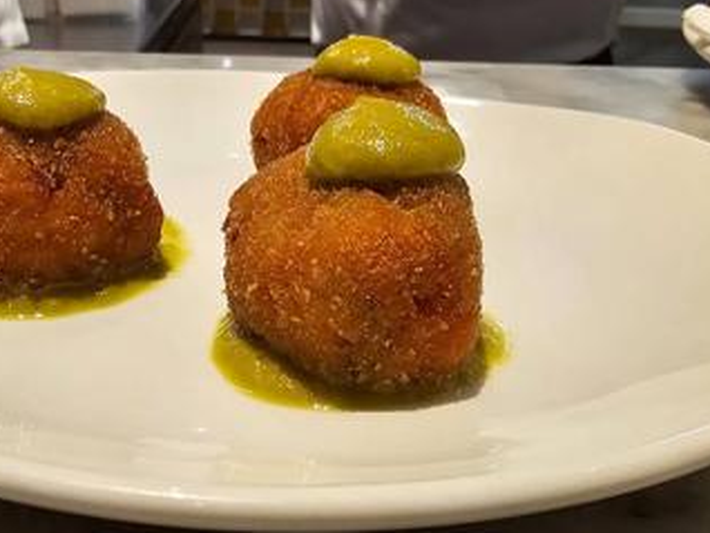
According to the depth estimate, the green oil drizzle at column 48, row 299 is 33.4cm from the camera.
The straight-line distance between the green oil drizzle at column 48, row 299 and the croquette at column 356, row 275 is 7.2cm.
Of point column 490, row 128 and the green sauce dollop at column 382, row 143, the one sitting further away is point column 490, row 128.
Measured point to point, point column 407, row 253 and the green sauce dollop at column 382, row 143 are 2.2cm apart.
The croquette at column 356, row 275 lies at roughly 30.0cm from the camera.
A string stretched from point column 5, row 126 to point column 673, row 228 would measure 14.7cm.
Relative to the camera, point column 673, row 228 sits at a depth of 34.0cm.
